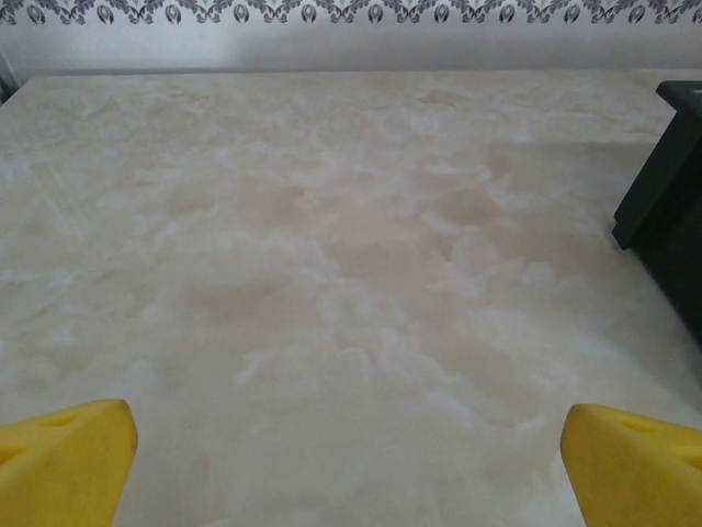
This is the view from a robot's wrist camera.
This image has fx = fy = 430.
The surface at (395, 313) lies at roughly 8 inches from the camera.
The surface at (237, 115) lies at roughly 13 inches from the camera.
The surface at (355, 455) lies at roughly 6 inches from the camera.
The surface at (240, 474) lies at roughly 6 inches from the camera.
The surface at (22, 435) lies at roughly 3 inches from the camera.
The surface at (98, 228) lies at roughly 10 inches from the camera.
